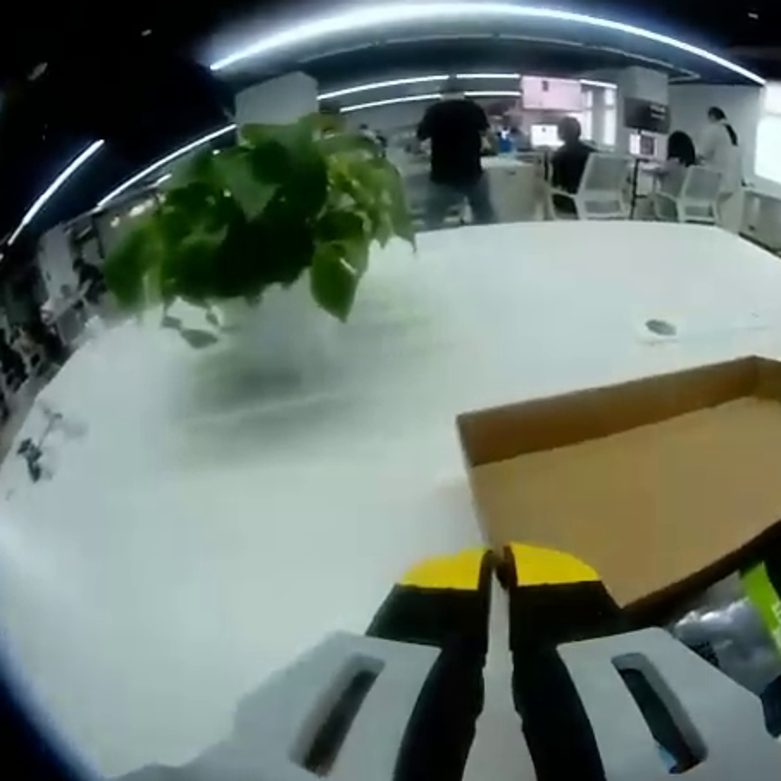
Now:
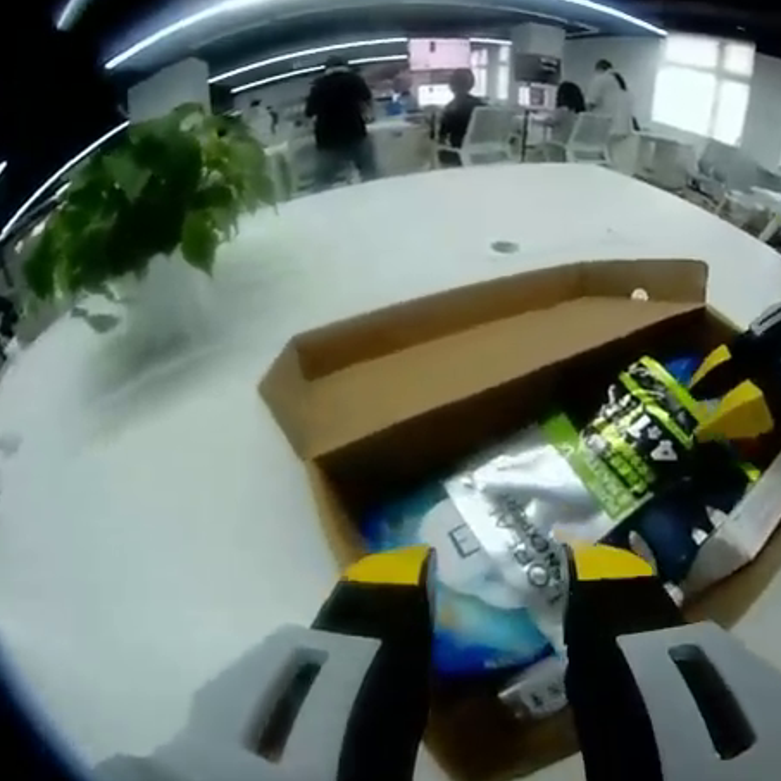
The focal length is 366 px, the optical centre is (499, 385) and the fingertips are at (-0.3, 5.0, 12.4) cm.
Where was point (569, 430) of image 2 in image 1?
[764, 579]
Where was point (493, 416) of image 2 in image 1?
[711, 571]
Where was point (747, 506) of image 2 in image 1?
out of view
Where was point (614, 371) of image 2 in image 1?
out of view
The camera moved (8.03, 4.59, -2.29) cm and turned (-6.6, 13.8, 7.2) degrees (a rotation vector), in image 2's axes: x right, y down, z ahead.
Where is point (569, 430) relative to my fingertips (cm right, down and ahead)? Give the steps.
In image 1: (764, 579)
Lens distortion: too large to triangulate
Estimated depth ≈ 21.0 cm
Right of the camera = (x − centre x) × depth ÷ focal length = (569 − 499) × 21.0 ÷ 366 = 4.0 cm
Down from the camera = (y − centre y) × depth ÷ focal length = (430 − 385) × 21.0 ÷ 366 = 2.6 cm
From the fingertips = (right, down, depth) − fingertips = (4.0, 2.6, 21.0) − (-0.3, 5.0, 12.4) = (4.3, -2.4, 8.6) cm
If I closed now, would that point be between the fingertips? no
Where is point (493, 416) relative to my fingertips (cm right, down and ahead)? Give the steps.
In image 1: (711, 571)
Lens distortion: too large to triangulate
Estimated depth ≈ 19.5 cm
Right of the camera = (x − centre x) × depth ÷ focal length = (493 − 499) × 19.5 ÷ 366 = -0.3 cm
Down from the camera = (y − centre y) × depth ÷ focal length = (416 − 385) × 19.5 ÷ 366 = 1.7 cm
From the fingertips = (right, down, depth) − fingertips = (-0.3, 1.7, 19.5) − (-0.3, 5.0, 12.4) = (0.0, -3.3, 7.1) cm
If I closed now, would that point be between the fingertips? no
